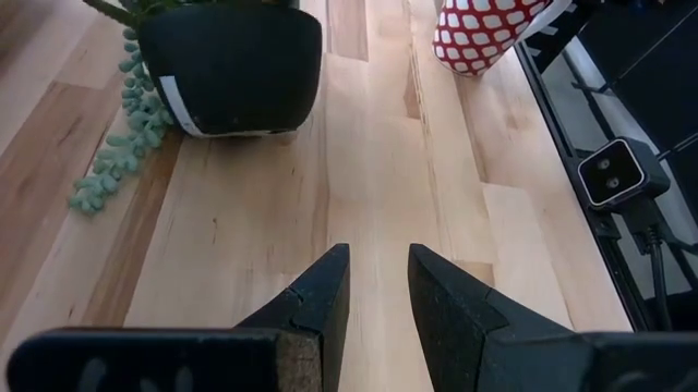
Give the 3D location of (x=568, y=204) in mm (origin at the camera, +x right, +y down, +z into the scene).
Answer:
(181, 4, 293)

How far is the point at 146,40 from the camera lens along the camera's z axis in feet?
0.627

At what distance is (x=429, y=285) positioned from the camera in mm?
84

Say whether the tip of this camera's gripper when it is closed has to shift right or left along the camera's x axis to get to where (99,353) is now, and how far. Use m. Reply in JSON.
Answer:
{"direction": "left", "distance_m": 0.035}

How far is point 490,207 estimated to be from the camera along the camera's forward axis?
0.268m

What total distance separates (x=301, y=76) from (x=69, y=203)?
0.480ft

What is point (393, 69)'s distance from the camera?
0.330 metres

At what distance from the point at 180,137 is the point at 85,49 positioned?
10.4 cm

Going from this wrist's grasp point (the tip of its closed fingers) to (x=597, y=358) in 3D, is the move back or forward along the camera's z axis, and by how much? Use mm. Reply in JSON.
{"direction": "back", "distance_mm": 73}

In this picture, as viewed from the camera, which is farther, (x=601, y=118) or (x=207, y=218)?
(x=601, y=118)

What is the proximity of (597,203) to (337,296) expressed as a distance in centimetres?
28.8

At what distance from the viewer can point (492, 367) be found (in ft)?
0.190

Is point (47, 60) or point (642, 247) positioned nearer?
point (47, 60)

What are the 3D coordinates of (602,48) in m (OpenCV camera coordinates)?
(1.586, -0.956, 2.207)

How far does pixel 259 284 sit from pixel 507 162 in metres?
0.227

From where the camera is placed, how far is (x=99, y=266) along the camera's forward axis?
178 mm

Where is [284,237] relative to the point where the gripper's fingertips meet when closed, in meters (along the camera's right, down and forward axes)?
(-0.051, 0.004, 0.102)

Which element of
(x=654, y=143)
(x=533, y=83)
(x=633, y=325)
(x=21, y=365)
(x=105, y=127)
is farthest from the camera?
(x=654, y=143)

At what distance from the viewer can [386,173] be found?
26.0 cm

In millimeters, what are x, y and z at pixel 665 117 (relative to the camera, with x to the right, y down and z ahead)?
(1644, -432, 1828)

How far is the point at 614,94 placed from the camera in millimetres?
2103

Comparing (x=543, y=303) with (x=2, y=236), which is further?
(x=543, y=303)

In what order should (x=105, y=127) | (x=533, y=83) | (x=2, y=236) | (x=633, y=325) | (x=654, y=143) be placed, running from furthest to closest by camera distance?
(x=654, y=143), (x=533, y=83), (x=633, y=325), (x=105, y=127), (x=2, y=236)

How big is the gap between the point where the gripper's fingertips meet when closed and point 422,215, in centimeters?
14.4

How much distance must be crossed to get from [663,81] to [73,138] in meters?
2.516

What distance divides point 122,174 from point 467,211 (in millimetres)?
227

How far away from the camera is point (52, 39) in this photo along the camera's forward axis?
0.246 meters
